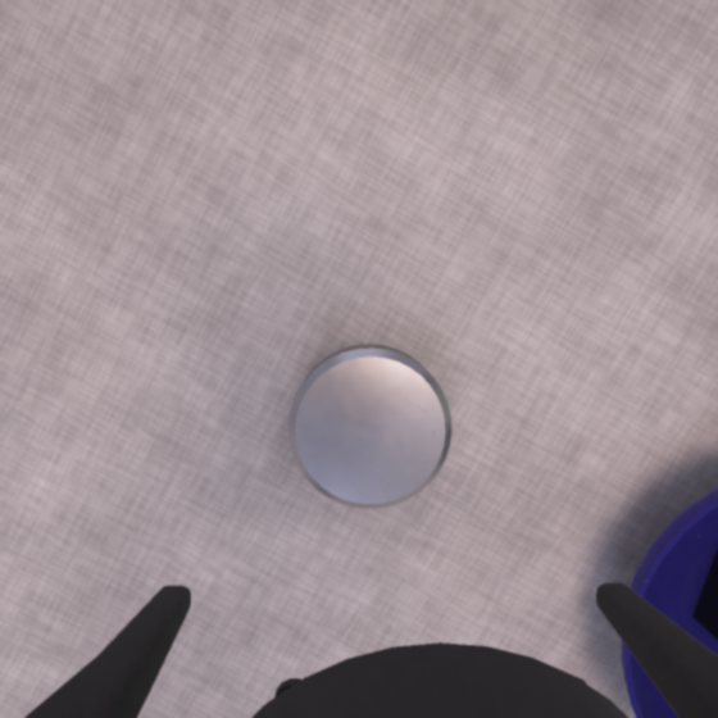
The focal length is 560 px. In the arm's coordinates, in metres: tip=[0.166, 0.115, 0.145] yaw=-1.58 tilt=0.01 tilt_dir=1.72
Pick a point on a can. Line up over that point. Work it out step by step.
Can: pixel (369, 426)
Where the gripper would land: (373, 433)
Error right in the picture ≈ -0.002 m
Error up in the picture ≈ 0.003 m
Picture right, in the arm's axes = (cos(yaw), sin(yaw)) = (cos(-1.58), sin(-1.58)) = (-0.009, -1.000)
Picture up, in the arm's axes = (-sin(yaw), cos(yaw)) = (1.000, -0.009)
Move = error right × picture right + error up × picture up = -0.002 × (-0.009, -1.000) + 0.003 × (1.000, -0.009) = (0.003, 0.002) m
Goal = tip + move = (0.166, 0.115) + (0.003, 0.002) = (0.169, 0.117) m
Length of the move = √(0.003² + 0.002²) = 0.004 m
Lined up already (within 0.02 m)? 0.004 < 0.02, so yes
